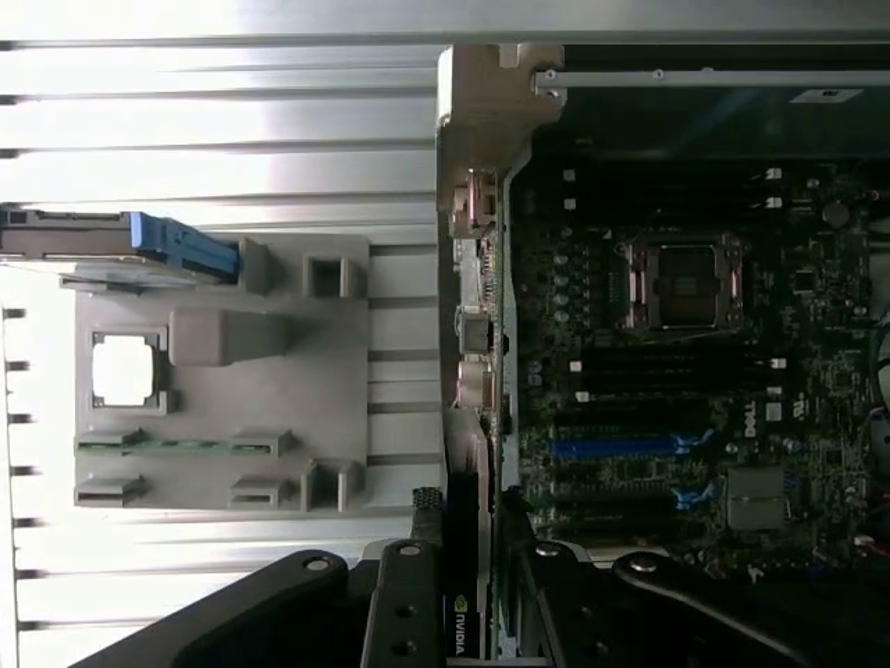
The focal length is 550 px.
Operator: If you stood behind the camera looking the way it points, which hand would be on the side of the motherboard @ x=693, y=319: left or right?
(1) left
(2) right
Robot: 2
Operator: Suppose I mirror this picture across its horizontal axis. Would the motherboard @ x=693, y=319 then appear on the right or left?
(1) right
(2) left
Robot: 1
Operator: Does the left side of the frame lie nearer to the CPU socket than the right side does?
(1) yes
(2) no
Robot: 2
